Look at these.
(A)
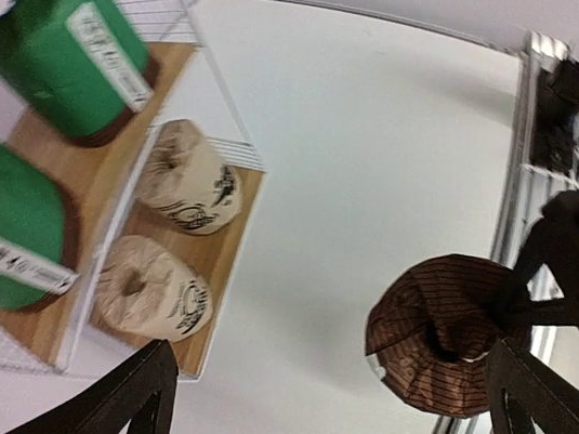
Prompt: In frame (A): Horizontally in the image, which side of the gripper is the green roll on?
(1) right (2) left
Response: 2

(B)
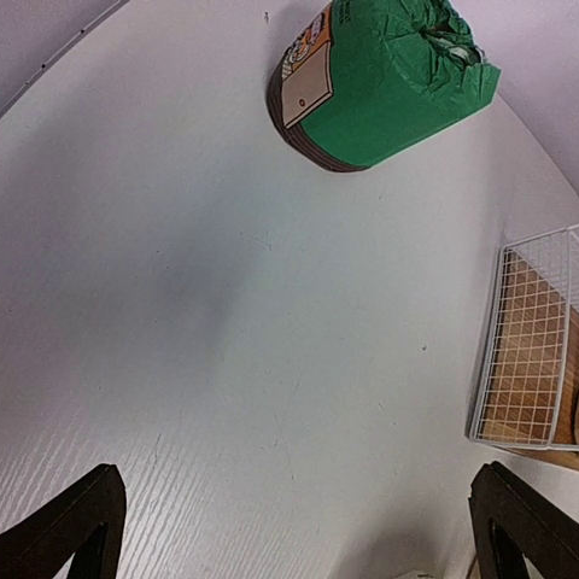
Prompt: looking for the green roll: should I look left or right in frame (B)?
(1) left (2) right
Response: 2

